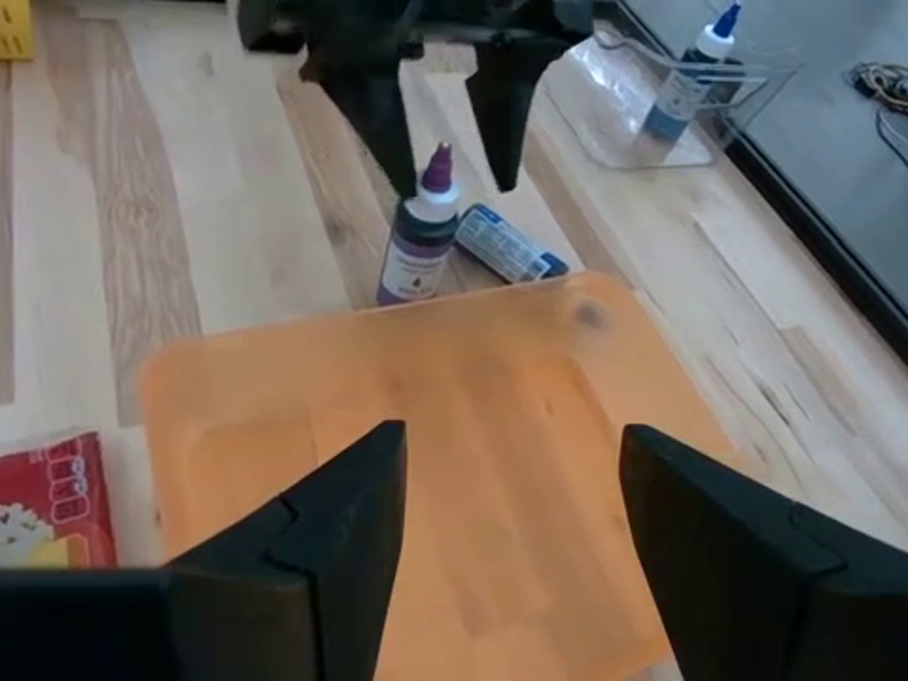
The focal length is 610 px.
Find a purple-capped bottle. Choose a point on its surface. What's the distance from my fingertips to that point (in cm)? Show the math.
Where the fingertips would meet: pixel (516, 449), depth ≈ 10.9 cm
Purple-capped bottle: pixel (426, 214), depth ≈ 31.9 cm
Ahead = object depth - fingertip depth = 31.9 - 10.9 = 21.0 cm
Right of the fingertips ≈ -2.7 cm
Down from the fingertips ≈ -8.6 cm
Distance = √(ahead² + right² + down²) = √(21.0² + (-2.7)² + (-8.6)²) = 22.9 cm
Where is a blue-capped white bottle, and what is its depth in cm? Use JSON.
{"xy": [681, 93], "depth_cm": 52.3}
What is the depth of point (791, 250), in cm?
52.7
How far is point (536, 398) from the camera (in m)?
0.371
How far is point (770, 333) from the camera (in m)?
0.458
